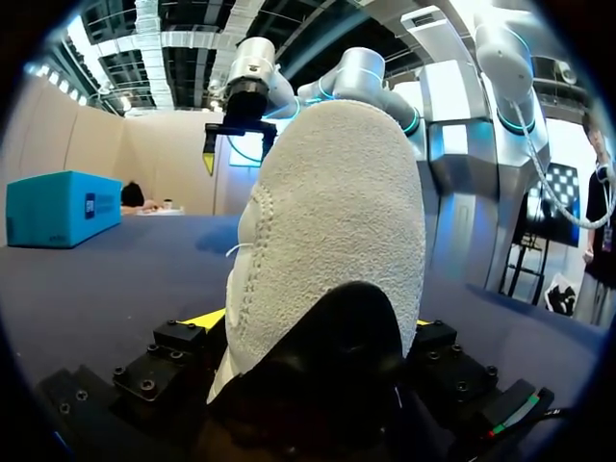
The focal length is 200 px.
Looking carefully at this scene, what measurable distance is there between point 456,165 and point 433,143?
0.10 metres

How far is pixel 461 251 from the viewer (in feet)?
1.59

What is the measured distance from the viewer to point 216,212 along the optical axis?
2022 mm

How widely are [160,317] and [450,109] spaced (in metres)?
0.67

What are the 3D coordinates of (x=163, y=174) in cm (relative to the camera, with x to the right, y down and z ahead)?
(-156.5, -66.7, 174.9)

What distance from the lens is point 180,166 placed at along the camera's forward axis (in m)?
1.80

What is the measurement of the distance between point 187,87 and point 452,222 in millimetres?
6236

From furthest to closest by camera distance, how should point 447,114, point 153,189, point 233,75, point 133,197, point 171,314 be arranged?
point 153,189
point 133,197
point 447,114
point 233,75
point 171,314

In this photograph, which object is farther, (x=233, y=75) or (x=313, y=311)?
(x=233, y=75)

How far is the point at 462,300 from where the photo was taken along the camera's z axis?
199mm

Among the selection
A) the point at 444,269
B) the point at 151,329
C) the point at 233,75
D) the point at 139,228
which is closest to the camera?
the point at 151,329

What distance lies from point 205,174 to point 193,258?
198.1 cm

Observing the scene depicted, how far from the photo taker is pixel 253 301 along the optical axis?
0.06 m

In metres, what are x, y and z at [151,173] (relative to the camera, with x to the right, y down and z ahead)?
(-1.718, -0.688, 1.699)

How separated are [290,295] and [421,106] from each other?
72.7 cm

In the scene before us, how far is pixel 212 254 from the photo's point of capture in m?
0.31

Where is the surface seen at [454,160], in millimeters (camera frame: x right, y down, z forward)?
(394, -201, 408)

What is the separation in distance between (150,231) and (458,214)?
2.875ft

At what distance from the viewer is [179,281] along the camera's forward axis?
19.1 cm

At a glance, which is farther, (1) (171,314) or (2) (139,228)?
(2) (139,228)

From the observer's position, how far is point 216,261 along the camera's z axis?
0.28m

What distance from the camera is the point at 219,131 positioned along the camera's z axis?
30.7 centimetres

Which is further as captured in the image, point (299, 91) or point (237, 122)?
point (299, 91)
